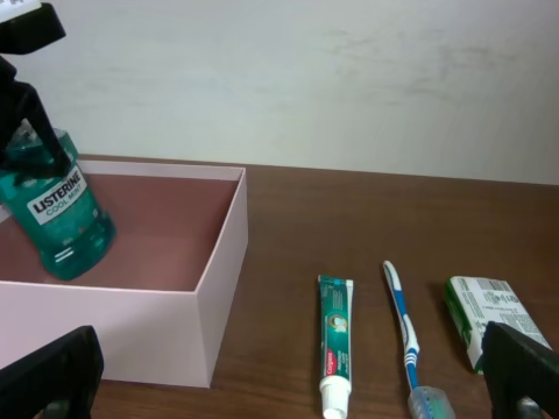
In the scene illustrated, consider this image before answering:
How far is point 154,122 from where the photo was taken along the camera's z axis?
630 mm

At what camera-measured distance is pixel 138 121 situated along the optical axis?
2.076 feet

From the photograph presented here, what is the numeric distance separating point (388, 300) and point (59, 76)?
60.8 centimetres

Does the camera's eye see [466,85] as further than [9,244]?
Yes

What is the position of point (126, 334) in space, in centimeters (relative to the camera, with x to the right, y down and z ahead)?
(-10.1, 8.3, 25.1)

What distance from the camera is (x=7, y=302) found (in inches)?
9.57

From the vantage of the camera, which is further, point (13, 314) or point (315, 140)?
point (315, 140)

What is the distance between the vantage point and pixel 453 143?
0.581 metres

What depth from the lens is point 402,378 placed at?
0.283 metres

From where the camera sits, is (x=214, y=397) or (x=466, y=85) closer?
(x=214, y=397)

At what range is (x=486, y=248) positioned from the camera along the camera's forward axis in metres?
0.435

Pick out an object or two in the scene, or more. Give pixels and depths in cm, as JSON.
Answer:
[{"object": "teal Listerine mouthwash bottle", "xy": [52, 204], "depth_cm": 32.9}]

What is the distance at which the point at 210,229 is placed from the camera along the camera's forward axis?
432 millimetres

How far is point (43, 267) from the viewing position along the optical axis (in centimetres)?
36.9

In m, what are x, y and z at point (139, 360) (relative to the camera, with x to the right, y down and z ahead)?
(-0.098, 0.105, 0.264)

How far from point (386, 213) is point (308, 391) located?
0.288 meters

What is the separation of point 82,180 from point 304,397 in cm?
27.2

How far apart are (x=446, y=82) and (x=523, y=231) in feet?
0.759
